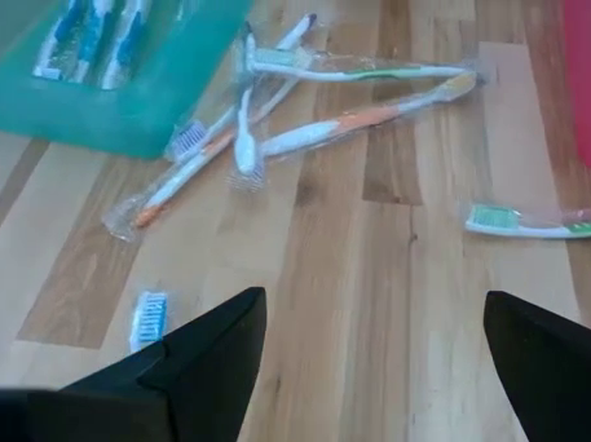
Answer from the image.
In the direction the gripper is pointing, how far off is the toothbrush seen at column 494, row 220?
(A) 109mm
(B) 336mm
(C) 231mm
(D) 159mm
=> D
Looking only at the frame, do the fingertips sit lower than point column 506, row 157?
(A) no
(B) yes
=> B
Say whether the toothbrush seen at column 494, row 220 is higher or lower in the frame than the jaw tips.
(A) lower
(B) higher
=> B
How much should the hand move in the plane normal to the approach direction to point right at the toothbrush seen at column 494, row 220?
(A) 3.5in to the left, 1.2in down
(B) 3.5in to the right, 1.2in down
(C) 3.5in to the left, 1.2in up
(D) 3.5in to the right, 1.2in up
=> B
